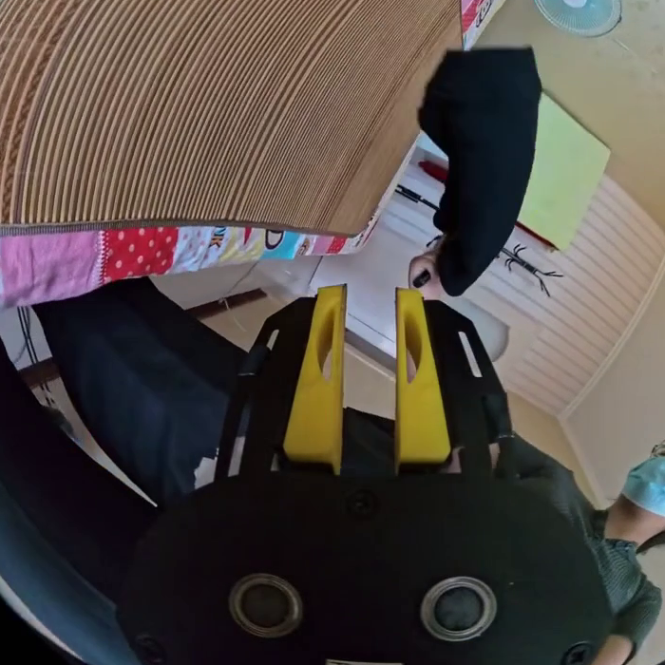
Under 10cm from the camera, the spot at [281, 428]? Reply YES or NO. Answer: YES.
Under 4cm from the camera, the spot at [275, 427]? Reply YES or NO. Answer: NO.
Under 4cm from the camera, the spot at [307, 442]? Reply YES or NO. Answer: NO.
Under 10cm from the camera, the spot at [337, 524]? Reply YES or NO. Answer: YES.
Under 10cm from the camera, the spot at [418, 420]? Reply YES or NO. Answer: YES.
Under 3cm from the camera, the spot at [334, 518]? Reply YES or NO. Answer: NO.
